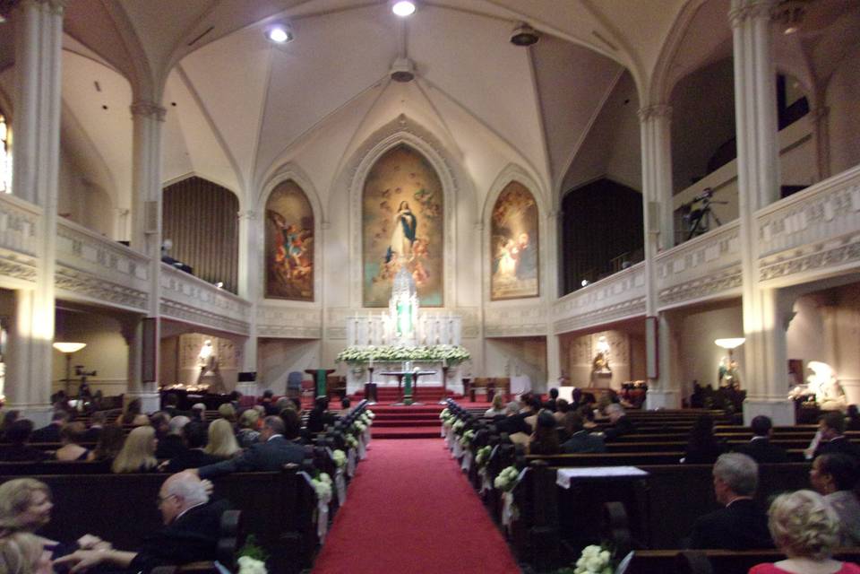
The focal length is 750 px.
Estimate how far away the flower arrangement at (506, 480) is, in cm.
696.1
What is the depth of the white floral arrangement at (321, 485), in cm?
682.0
